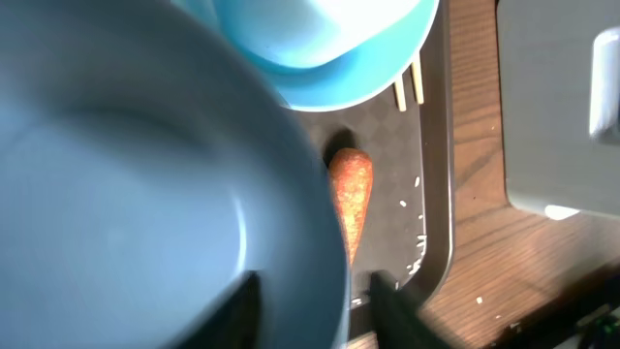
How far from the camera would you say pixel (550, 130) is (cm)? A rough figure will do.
21 centimeters
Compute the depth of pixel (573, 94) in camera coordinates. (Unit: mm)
187 millimeters
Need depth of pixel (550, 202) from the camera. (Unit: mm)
223 millimeters
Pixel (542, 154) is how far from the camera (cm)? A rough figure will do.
22 centimeters
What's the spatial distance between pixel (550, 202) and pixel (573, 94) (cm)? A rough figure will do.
8 centimeters
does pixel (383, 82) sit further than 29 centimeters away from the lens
No
